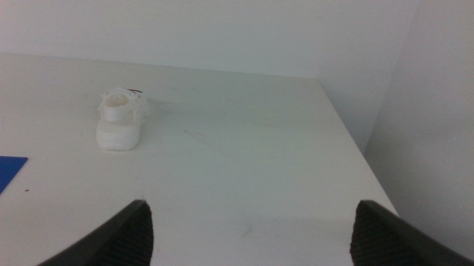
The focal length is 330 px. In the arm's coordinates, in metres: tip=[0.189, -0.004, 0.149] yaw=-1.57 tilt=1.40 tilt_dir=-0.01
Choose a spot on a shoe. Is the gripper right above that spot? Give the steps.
Shoe: at (121, 121)
Going straight down, the gripper lands: below the image
Error right in the image ≈ -0.143 m
Error up in the image ≈ 0.274 m
Image right, in the arm's axes = (cos(yaw), sin(yaw)) = (cos(-1.57), sin(-1.57)) = (0.001, -1.000)
Image up, in the arm's axes = (-sin(yaw), cos(yaw)) = (1.000, 0.001)
Move = error right * image right + error up * image up = -0.143 * (0.001, -1.000) + 0.274 * (1.000, 0.001) = (0.274, 0.143) m
Target = tip + move = (0.189, -0.004) + (0.274, 0.143) = (0.463, 0.139) m
Distance to move = sqrt(0.274^2 + 0.143^2) = 0.309 m
Lined up (within 0.02 m)? 0.309 >= 0.02, so no
